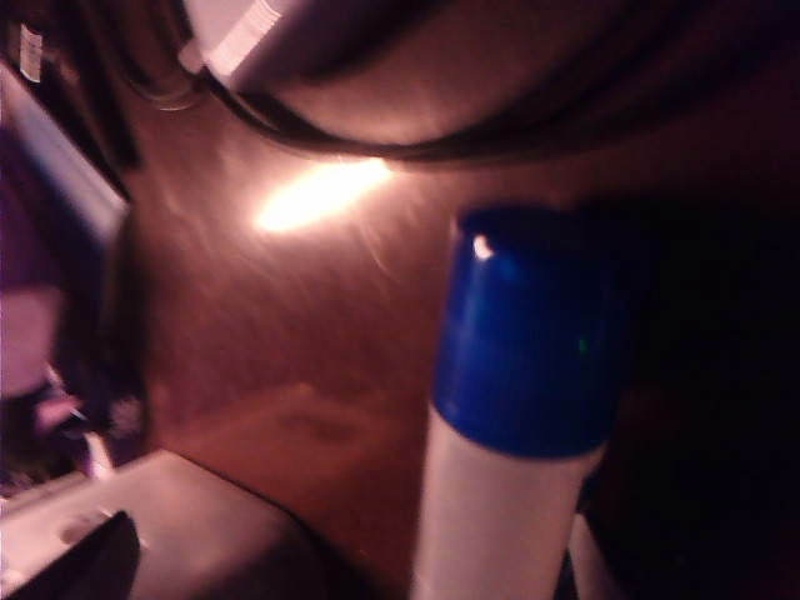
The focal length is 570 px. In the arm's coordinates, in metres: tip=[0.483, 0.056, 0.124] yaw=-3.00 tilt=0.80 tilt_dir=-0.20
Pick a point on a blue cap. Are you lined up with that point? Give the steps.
Blue cap: pixel (531, 369)
Spot straight below the gripper: (455, 458)
Error right in the image ≈ 0.013 m
Error up in the image ≈ 0.023 m
Image right, in the arm's axes = (cos(yaw), sin(yaw)) = (cos(-3.00), sin(-3.00)) = (-0.990, -0.141)
Image up, in the arm's axes = (-sin(yaw), cos(yaw)) = (0.141, -0.990)
Move = error right × image right + error up × image up = 0.013 × (-0.990, -0.141) + 0.023 × (0.141, -0.990) = (-0.010, -0.025) m
Goal = tip + move = (0.483, 0.056) + (-0.010, -0.025) = (0.473, 0.031) m
Distance to move = √((-0.010)² + (-0.025)²) = 0.027 m
Lined up (within 0.02 m)? 0.027 ≥ 0.02, so no
